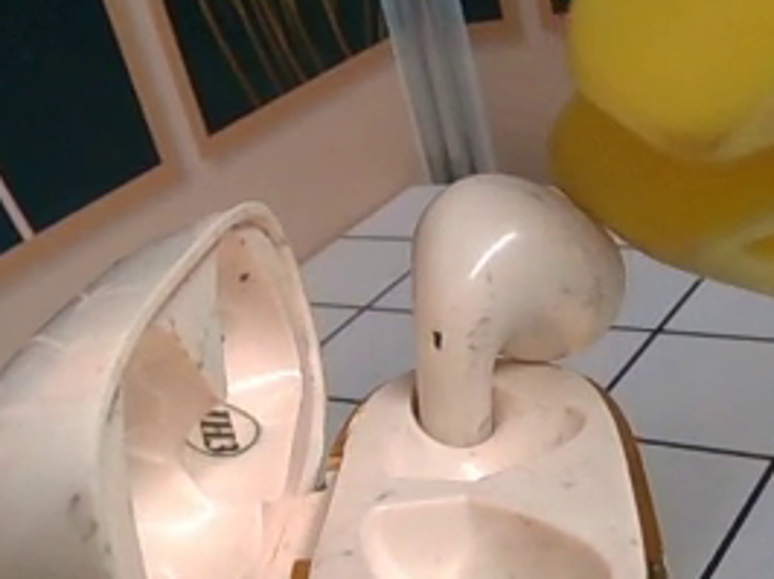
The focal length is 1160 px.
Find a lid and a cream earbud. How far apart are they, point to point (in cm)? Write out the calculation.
Lid: at (208, 370), depth: about 9.3 cm
Cream earbud: at (519, 277), depth: about 8.7 cm
Offset in the image plane: about 2.6 cm
Depth offset = 9.3 - 8.7 = 0.6 cm
Straight-line distance = sqrt(offset in the image plane^2 + depth offset^2) = sqrt(2.6^2 + 0.6^2) = 2.7 cm
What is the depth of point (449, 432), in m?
0.083
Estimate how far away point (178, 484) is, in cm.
8.9
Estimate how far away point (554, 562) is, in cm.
7.3
